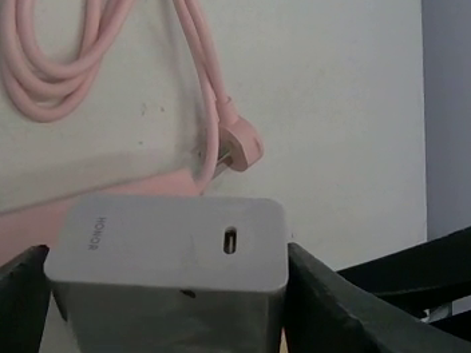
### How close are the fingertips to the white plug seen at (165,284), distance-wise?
35 mm

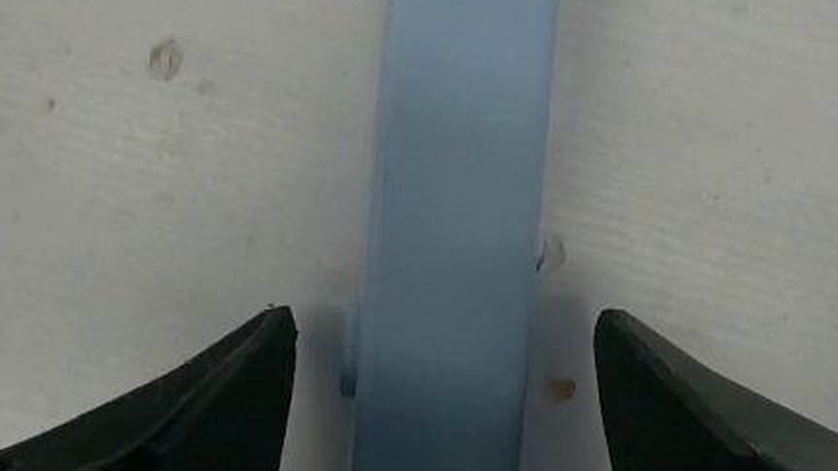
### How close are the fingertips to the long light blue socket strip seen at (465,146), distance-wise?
40 mm

